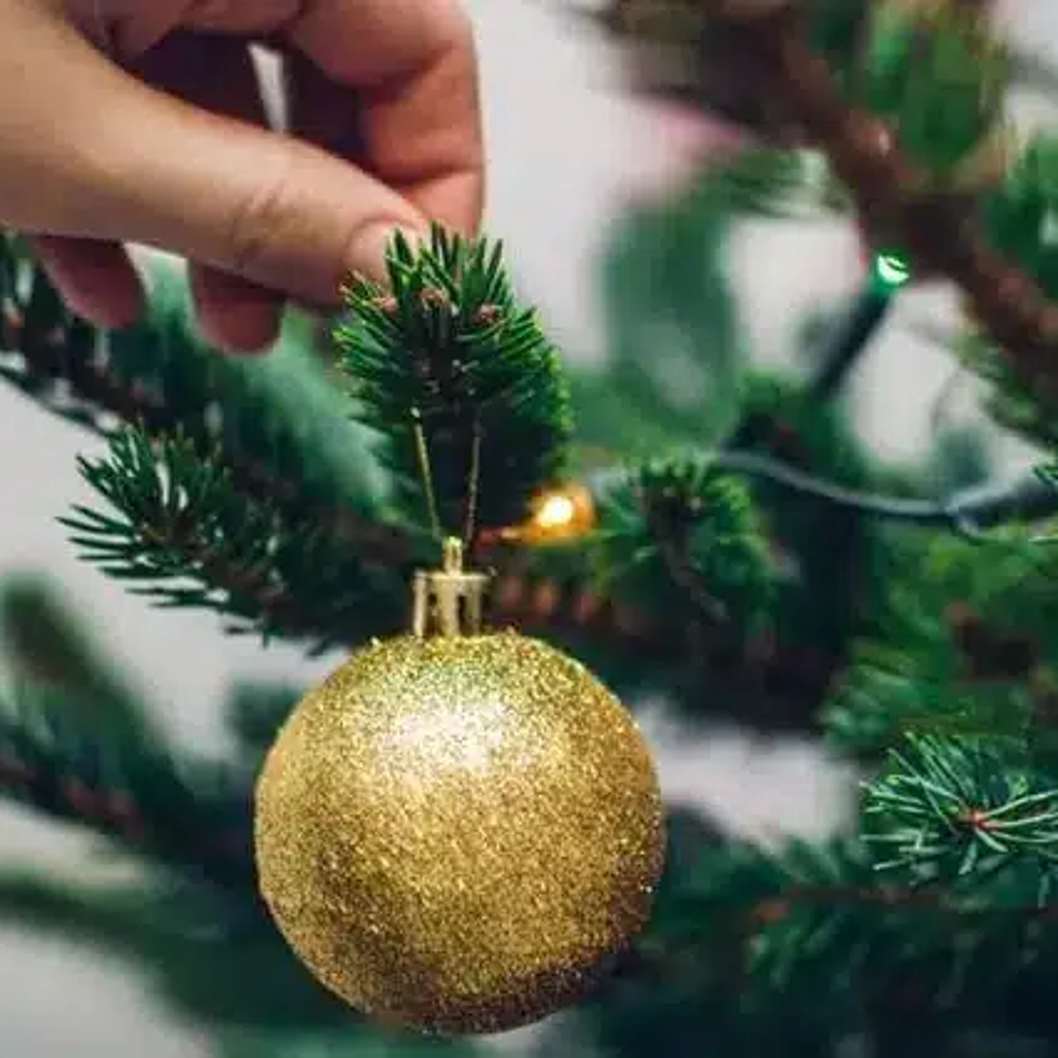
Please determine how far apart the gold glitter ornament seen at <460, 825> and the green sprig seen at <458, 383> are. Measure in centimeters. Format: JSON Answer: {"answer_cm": 6}
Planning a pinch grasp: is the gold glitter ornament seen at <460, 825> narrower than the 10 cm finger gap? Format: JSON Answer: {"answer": true}
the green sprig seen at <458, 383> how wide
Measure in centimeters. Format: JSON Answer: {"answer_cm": 3}
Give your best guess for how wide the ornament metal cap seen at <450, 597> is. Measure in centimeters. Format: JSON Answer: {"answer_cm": 1}
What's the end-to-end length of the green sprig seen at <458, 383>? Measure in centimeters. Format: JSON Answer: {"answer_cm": 4}
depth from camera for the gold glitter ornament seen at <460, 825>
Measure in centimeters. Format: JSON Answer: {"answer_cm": 36}
